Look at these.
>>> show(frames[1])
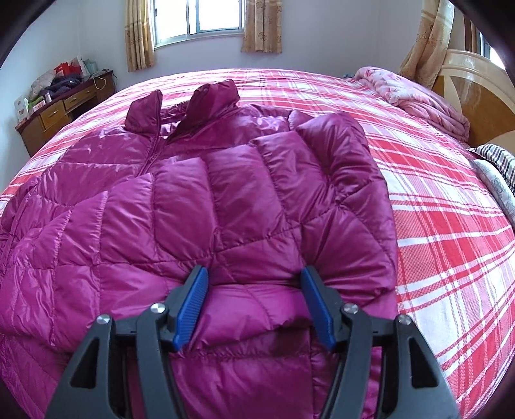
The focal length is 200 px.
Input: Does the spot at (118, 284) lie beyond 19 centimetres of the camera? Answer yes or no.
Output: No.
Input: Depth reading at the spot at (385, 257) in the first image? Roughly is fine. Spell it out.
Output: Nine centimetres.
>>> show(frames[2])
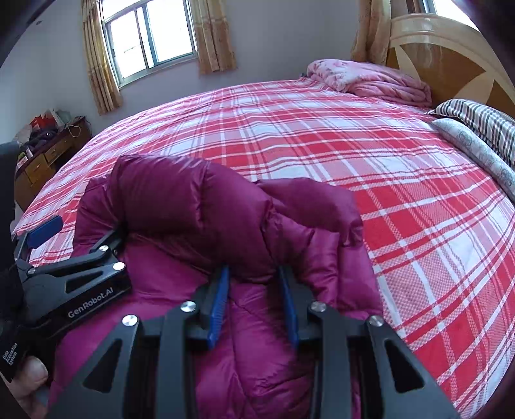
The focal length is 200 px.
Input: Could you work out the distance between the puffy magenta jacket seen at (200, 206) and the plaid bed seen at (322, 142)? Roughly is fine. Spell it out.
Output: Twenty-five centimetres.
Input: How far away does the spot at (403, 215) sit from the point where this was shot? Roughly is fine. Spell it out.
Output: Sixteen centimetres.
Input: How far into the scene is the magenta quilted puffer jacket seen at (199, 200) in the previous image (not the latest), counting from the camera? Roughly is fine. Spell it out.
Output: Thirteen centimetres.
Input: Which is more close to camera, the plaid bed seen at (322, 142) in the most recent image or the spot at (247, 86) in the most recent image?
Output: The plaid bed seen at (322, 142) in the most recent image.
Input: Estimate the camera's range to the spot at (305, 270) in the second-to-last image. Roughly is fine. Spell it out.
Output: Ten centimetres.
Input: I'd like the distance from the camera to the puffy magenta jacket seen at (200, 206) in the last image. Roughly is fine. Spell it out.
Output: Twelve centimetres.
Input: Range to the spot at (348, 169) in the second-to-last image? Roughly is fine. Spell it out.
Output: Thirteen centimetres.
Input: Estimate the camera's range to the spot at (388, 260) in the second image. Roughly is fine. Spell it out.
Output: Thirteen centimetres.
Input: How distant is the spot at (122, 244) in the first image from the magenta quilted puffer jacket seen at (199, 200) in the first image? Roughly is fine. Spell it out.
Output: Six centimetres.
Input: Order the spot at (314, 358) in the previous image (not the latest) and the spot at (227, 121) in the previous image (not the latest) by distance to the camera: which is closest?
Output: The spot at (314, 358) in the previous image (not the latest).
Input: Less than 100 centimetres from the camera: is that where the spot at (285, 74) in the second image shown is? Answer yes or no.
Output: No.
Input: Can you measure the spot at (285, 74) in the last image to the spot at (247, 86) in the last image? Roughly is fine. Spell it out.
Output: One hundred eight centimetres.
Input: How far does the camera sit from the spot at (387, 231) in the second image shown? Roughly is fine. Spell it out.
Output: Fifteen centimetres.
